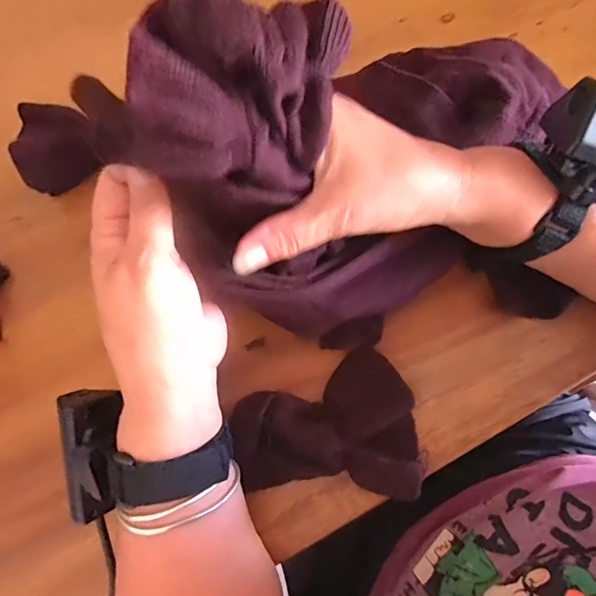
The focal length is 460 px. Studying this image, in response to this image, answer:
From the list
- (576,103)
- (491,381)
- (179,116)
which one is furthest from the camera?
(491,381)

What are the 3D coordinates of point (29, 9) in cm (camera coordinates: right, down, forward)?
(-23.2, -25.1, 44.4)

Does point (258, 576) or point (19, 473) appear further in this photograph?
point (19, 473)

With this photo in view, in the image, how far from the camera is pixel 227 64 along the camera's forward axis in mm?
186

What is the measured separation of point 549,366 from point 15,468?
38.9 cm

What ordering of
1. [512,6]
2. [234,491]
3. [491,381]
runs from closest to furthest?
[234,491], [491,381], [512,6]

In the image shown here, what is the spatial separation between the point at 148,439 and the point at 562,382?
27.3 cm

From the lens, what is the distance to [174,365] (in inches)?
8.88

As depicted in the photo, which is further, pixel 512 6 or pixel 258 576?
pixel 512 6

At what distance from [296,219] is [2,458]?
0.944ft

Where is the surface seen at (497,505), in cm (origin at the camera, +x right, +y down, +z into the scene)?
(14.5, 15.1, 31.2)

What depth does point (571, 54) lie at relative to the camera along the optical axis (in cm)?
37.1

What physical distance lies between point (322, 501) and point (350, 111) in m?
0.24

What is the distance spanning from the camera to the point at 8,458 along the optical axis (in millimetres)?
347

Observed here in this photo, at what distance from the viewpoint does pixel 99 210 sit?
238 millimetres

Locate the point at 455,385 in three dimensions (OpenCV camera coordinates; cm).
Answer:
(11.5, 6.4, 31.8)

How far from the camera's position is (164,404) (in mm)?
223

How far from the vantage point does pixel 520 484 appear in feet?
1.06

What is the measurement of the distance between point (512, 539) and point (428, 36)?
390 mm

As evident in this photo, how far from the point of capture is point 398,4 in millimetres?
397

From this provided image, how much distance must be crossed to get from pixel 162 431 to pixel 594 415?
853 millimetres

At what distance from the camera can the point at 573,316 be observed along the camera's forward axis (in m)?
0.31

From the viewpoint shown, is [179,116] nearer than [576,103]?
Yes
